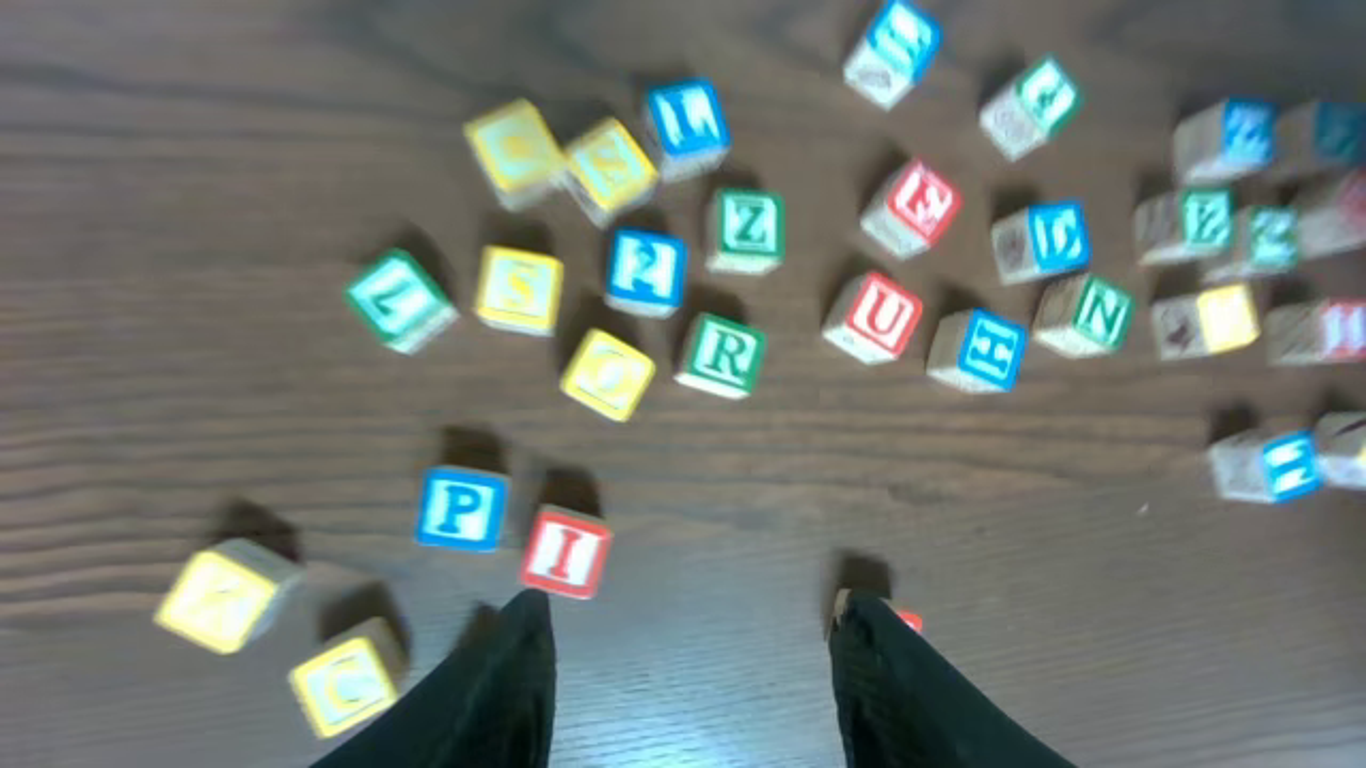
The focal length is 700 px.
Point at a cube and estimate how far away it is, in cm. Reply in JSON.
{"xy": [225, 598], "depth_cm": 26.3}
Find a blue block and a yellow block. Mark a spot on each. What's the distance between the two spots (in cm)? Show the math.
Blue block: at (462, 508), depth ≈ 28.1 cm
Yellow block: at (609, 374), depth ≈ 29.5 cm
Gap in the image plane ≈ 8.0 cm
Depth gap = 29.5 - 28.1 = 1.4 cm
Straight-line distance = √(gap in the image plane² + depth gap²) = √(8.0² + 1.4²) = 8.1 cm
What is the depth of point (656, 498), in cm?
32.5
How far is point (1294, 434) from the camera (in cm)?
35.5
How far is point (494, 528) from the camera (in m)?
0.28
